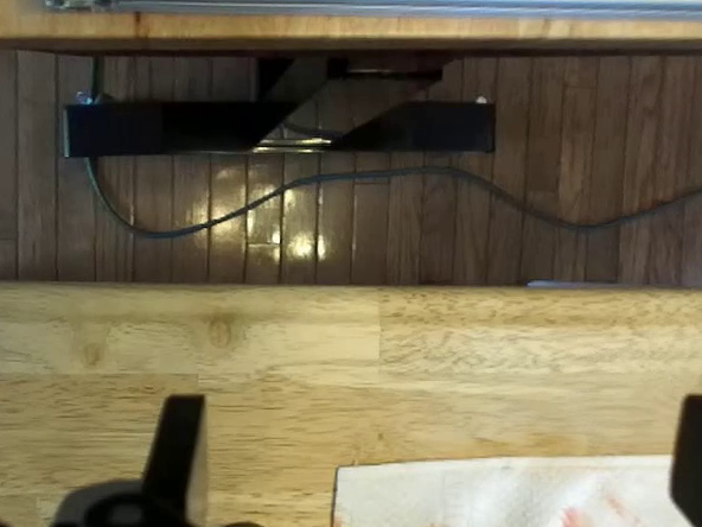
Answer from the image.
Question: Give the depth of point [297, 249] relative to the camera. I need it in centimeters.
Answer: 138.1 centimeters.

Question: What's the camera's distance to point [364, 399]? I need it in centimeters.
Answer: 46.9 centimeters.

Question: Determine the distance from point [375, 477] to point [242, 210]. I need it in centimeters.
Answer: 93.2 centimeters.

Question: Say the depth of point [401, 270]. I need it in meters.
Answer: 1.419 meters.

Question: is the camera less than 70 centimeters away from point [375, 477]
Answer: Yes.

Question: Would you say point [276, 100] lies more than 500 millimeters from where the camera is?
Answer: Yes.

